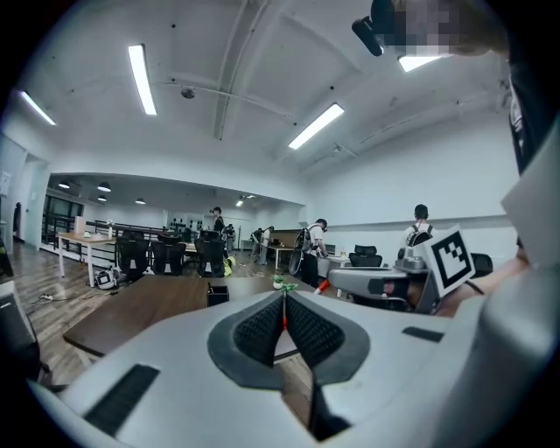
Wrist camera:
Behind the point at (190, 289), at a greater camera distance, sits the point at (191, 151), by 1.90 meters.
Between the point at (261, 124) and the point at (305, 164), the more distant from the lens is the point at (305, 164).
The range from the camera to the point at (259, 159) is 3.35 meters.
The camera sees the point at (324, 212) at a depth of 3.42 meters.
